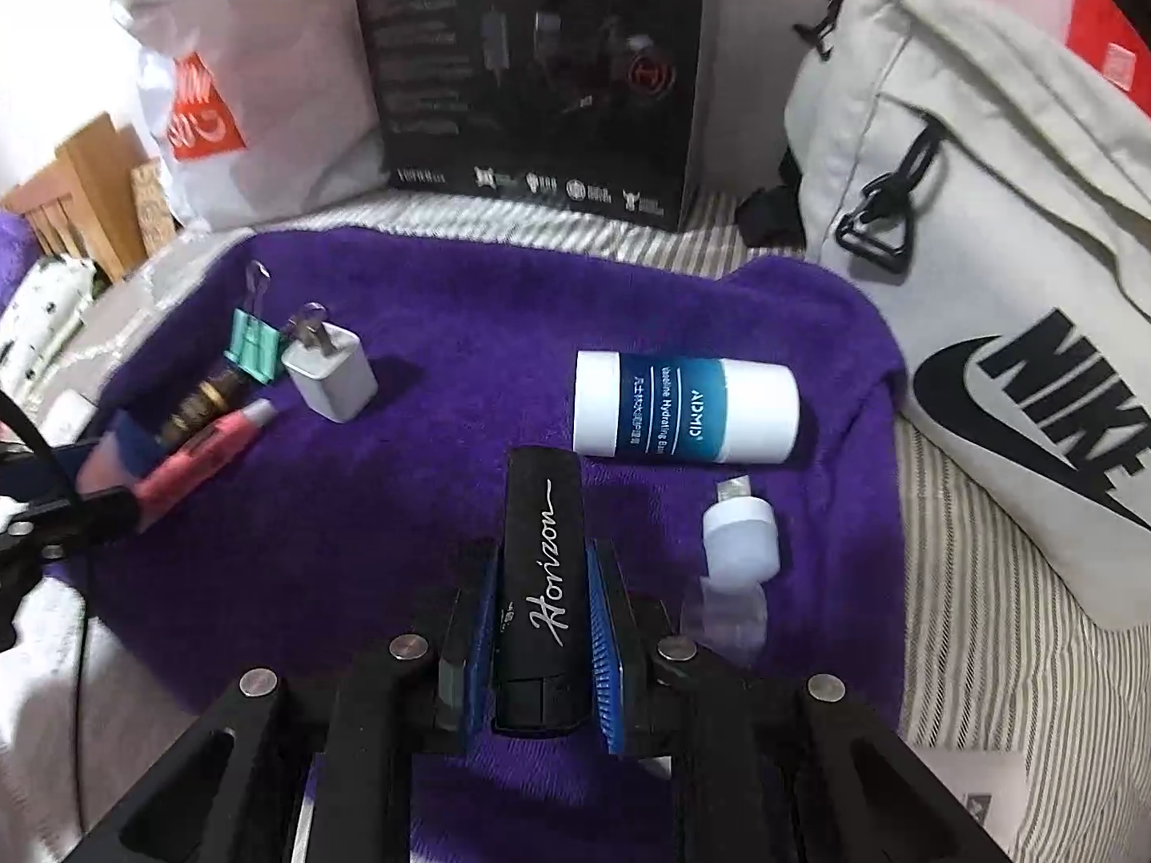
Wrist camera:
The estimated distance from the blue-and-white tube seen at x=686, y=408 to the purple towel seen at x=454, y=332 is 11.4 centimeters.
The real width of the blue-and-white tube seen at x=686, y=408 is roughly 3.5 centimeters.
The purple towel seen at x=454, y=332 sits 21.7 centimeters from the camera.
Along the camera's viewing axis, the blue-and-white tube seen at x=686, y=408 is 15.0 centimeters out.
